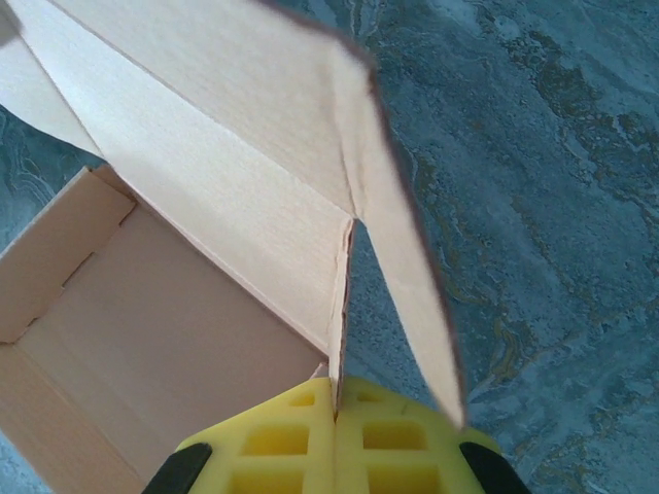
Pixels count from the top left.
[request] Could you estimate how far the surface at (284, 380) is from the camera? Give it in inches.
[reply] 8.0 inches
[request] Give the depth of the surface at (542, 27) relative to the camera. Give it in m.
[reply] 0.231 metres
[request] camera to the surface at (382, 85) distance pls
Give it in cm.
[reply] 23.1 centimetres
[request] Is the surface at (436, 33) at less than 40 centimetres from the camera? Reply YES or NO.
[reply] YES
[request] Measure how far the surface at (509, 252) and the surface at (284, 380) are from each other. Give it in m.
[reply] 0.132 metres
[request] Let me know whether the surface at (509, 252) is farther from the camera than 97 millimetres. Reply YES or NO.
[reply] YES
